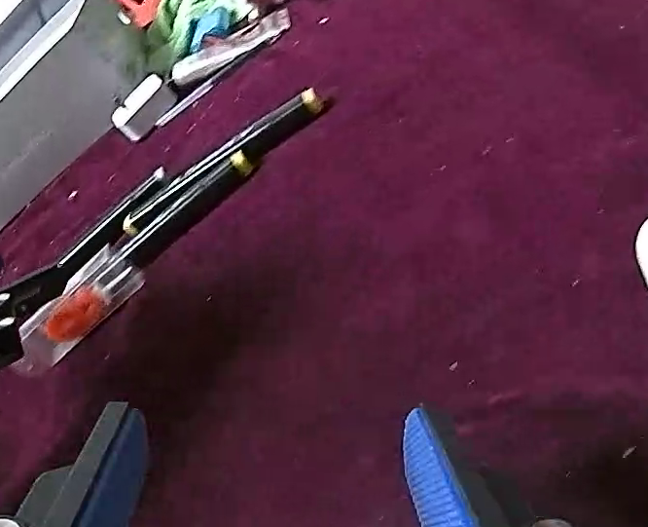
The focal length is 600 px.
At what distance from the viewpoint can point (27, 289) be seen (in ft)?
0.92

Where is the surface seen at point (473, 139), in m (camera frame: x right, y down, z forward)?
(0.065, -0.053, 0.249)

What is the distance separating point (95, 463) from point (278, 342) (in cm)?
15.8

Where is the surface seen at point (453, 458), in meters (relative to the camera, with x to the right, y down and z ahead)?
(0.022, 0.032, 0.095)

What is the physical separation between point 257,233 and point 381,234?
77 mm

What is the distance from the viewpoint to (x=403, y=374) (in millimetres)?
204

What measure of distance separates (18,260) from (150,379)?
0.28m

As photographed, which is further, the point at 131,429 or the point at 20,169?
the point at 20,169

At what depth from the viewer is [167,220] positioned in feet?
1.10

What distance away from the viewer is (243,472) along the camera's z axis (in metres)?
0.22

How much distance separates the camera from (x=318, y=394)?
22.0cm

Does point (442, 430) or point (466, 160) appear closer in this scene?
point (442, 430)

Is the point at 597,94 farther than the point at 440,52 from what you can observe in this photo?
No

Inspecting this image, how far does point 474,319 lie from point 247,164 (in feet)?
0.58

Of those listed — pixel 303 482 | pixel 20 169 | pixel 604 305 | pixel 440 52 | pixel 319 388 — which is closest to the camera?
pixel 604 305

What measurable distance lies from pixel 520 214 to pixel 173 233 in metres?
0.20

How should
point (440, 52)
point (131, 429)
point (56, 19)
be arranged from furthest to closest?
point (56, 19)
point (440, 52)
point (131, 429)

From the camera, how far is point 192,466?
0.23m

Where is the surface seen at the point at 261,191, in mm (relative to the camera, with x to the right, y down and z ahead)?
(-34, -39, 320)

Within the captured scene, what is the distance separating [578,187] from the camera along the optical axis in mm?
204

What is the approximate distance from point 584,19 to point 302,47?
20.7 centimetres

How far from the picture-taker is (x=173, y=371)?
0.28 m

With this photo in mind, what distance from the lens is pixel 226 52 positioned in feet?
1.46
